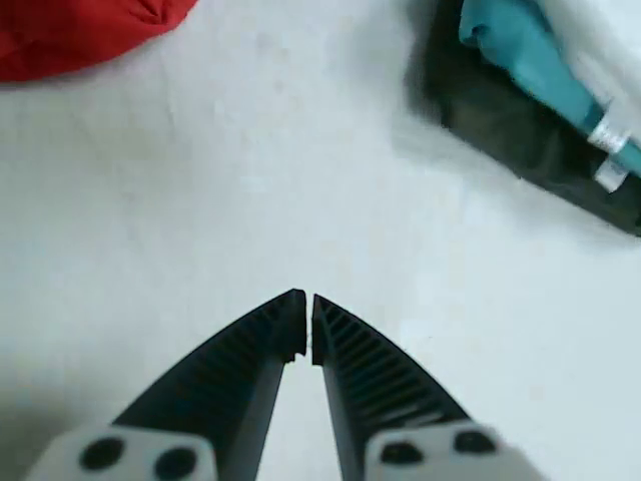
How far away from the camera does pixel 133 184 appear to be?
200 millimetres

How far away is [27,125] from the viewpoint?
0.633 ft

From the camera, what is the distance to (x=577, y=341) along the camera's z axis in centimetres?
23.8

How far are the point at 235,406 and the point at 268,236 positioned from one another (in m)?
0.128

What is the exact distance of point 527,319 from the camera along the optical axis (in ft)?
0.763

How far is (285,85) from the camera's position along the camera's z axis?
211mm

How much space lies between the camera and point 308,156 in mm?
213

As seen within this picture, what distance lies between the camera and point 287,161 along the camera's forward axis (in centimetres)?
21.2

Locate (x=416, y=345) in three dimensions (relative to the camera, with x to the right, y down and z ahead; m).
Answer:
(0.042, 0.052, 0.223)

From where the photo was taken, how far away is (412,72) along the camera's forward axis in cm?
22.1

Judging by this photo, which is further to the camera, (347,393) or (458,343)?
(458,343)

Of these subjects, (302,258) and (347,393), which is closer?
(347,393)

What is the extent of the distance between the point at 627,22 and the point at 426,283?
0.133 m

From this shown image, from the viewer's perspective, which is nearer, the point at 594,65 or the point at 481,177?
the point at 594,65

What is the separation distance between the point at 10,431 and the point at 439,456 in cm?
20.1

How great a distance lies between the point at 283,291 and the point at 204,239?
0.142ft

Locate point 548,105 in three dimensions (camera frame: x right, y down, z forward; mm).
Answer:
(98, -61, 205)

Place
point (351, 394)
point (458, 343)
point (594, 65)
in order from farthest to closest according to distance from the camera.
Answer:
1. point (458, 343)
2. point (594, 65)
3. point (351, 394)

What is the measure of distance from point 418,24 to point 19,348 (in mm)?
234

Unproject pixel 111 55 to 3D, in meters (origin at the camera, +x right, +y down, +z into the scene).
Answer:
(-0.092, -0.078, 0.190)

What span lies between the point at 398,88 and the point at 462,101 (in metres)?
0.034

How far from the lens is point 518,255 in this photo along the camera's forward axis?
9.10 inches

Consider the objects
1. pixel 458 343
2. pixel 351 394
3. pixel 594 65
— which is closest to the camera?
pixel 351 394
